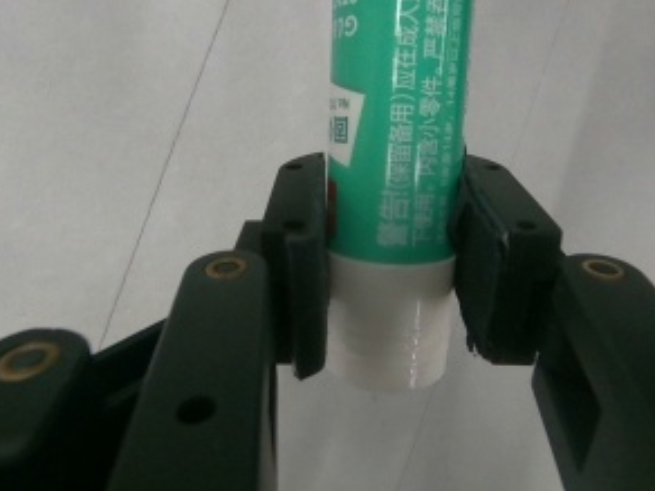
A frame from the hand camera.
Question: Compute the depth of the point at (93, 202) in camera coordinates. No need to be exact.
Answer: The point at (93, 202) lies at roughly 5 inches from the camera.

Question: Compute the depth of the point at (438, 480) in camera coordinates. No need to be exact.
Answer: The point at (438, 480) lies at roughly 6 inches from the camera.

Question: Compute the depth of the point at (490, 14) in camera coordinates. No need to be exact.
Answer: The point at (490, 14) lies at roughly 6 inches from the camera.

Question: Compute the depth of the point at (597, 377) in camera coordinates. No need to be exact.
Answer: The point at (597, 377) lies at roughly 2 inches from the camera.

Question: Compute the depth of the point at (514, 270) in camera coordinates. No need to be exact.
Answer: The point at (514, 270) lies at roughly 3 inches from the camera.

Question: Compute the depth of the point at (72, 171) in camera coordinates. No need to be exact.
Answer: The point at (72, 171) lies at roughly 5 inches from the camera.

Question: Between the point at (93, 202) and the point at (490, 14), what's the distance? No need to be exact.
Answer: From the point at (93, 202) to the point at (490, 14) it is 5 inches.

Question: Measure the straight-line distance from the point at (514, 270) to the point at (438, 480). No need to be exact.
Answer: The point at (514, 270) and the point at (438, 480) sit about 4 inches from each other.

